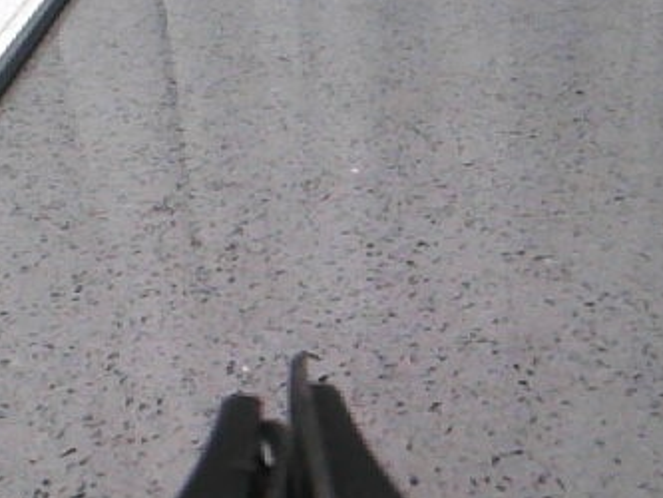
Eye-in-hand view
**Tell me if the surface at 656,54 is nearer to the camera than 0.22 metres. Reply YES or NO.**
NO

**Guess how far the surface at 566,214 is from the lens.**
0.305 metres

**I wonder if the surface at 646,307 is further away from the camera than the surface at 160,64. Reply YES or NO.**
NO

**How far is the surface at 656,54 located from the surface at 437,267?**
0.184 metres

